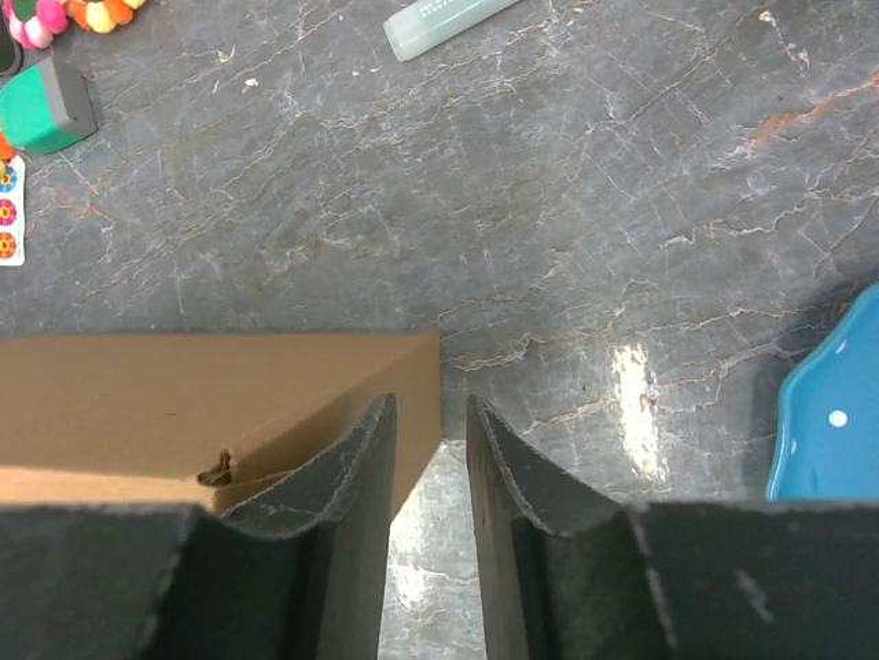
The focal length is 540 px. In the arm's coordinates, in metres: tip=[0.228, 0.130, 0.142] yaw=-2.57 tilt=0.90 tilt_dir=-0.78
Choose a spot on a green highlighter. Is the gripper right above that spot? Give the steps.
Green highlighter: pixel (426, 24)
Spot straight below the gripper: (500, 374)
Error right in the image ~ -0.034 m
Error up in the image ~ 0.178 m
Image right, in the arm's axes = (cos(yaw), sin(yaw)) = (cos(-2.57), sin(-2.57)) = (-0.841, -0.541)
Image up, in the arm's axes = (-sin(yaw), cos(yaw)) = (0.541, -0.841)
Move = error right * image right + error up * image up = -0.034 * (-0.841, -0.541) + 0.178 * (0.541, -0.841) = (0.125, -0.131) m
Goal = tip + move = (0.228, 0.130) + (0.125, -0.131) = (0.353, -0.001) m
Length of the move = sqrt(0.125**2 + (-0.131)**2) = 0.181 m
Lined up (within 0.02 m)? 0.181 >= 0.02, so no
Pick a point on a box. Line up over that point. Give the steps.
Box: pixel (114, 418)
Spot straight below the gripper: (500, 374)
Error right in the image ~ -0.085 m
Error up in the image ~ -0.003 m
Image right, in the arm's axes = (cos(yaw), sin(yaw)) = (cos(-2.57), sin(-2.57)) = (-0.841, -0.541)
Image up, in the arm's axes = (-sin(yaw), cos(yaw)) = (0.541, -0.841)
Move = error right * image right + error up * image up = -0.085 * (-0.841, -0.541) + (-0.003) * (0.541, -0.841) = (0.070, 0.049) m
Goal = tip + move = (0.228, 0.130) + (0.070, 0.049) = (0.298, 0.179) m
Length of the move = sqrt(0.070**2 + 0.049**2) = 0.085 m
Already lined up (within 0.02 m)? 0.085 >= 0.02, so no
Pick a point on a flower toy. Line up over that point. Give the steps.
Flower toy: pixel (41, 26)
Spot straight below the gripper: (500, 374)
Error right in the image ~ -0.270 m
Error up in the image ~ 0.206 m
Image right, in the arm's axes = (cos(yaw), sin(yaw)) = (cos(-2.57), sin(-2.57)) = (-0.841, -0.541)
Image up, in the arm's axes = (-sin(yaw), cos(yaw)) = (0.541, -0.841)
Move = error right * image right + error up * image up = -0.270 * (-0.841, -0.541) + 0.206 * (0.541, -0.841) = (0.339, -0.027) m
Goal = tip + move = (0.228, 0.130) + (0.339, -0.027) = (0.567, 0.103) m
Length of the move = sqrt(0.339**2 + (-0.027)**2) = 0.340 m
Already lined up (within 0.02 m)? 0.340 >= 0.02, so no
